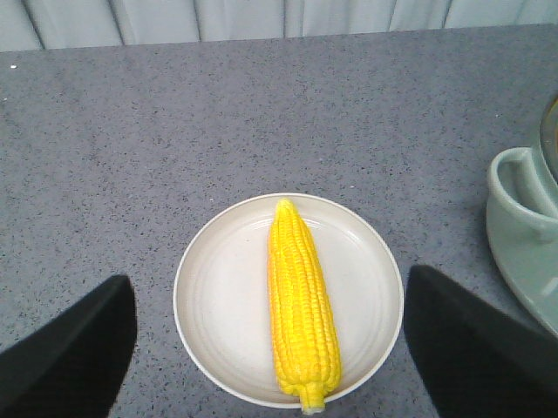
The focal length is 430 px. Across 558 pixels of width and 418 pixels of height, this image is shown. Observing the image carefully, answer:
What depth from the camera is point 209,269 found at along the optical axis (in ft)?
1.319

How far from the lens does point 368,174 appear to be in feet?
1.581

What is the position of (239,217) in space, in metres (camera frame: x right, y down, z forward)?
(-0.032, 0.024, 0.430)

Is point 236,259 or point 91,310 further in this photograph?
point 236,259

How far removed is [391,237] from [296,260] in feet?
0.390

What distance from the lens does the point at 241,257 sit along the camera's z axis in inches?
16.18

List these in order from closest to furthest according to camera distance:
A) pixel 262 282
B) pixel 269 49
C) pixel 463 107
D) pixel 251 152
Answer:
pixel 262 282
pixel 251 152
pixel 463 107
pixel 269 49

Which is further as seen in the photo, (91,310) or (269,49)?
(269,49)

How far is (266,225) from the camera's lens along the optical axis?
0.431 metres

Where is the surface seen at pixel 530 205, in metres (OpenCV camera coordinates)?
(0.193, 0.009, 0.324)

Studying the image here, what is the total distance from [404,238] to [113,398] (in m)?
0.368

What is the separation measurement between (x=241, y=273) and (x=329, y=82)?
12.33 inches

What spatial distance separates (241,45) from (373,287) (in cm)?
42.7

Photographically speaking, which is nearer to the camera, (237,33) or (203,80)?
(203,80)

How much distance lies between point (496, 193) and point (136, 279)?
316 mm

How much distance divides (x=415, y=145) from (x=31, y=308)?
434 mm

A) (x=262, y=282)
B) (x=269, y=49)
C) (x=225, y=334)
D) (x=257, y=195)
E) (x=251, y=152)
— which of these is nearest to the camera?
(x=225, y=334)

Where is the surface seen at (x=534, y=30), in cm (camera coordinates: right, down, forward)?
(39.7, -24.7, 65.4)

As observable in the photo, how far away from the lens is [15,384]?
0.069 metres

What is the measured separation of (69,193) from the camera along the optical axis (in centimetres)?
47.7

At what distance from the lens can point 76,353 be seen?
0.273 feet

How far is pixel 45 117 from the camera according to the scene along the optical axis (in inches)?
22.01

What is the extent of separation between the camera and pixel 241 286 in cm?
39.3
